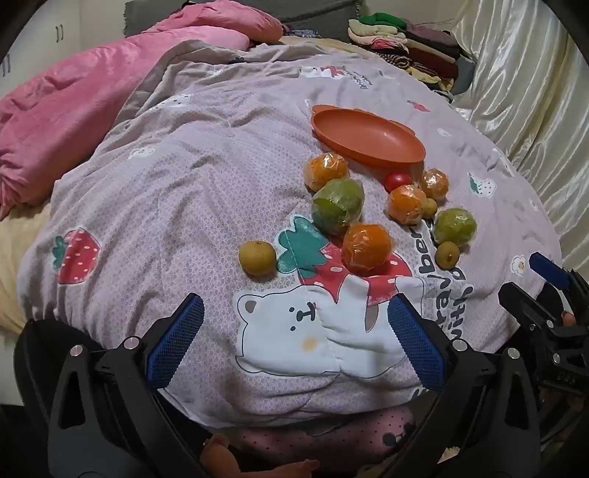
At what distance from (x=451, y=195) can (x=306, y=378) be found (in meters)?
0.265

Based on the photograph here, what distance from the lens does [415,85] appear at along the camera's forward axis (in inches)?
23.18

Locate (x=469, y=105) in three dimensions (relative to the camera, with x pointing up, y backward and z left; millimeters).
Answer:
(917, -1038, -1235)

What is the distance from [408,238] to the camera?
0.663 feet

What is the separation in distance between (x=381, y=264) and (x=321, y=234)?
0.183 ft

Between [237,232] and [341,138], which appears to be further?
[341,138]

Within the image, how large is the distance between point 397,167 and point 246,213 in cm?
17.2

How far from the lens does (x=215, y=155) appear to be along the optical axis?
207 millimetres

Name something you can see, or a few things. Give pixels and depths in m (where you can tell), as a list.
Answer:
- pink duvet (55,110)
- lilac strawberry-print quilt (184,183): 0.194 m
- red tomato (397,180)
- empty orange plate (368,134): 0.294 m

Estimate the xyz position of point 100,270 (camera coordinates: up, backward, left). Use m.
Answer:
(-0.030, -0.142, 0.169)

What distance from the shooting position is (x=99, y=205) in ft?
0.521

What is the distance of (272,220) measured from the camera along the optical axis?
0.612 ft

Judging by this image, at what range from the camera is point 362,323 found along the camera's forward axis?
156 mm

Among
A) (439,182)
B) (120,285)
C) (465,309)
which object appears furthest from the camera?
(439,182)

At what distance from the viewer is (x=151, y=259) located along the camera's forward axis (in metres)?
0.155

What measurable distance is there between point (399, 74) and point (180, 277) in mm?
998

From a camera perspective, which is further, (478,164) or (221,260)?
(478,164)

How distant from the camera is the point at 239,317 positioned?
15.0cm
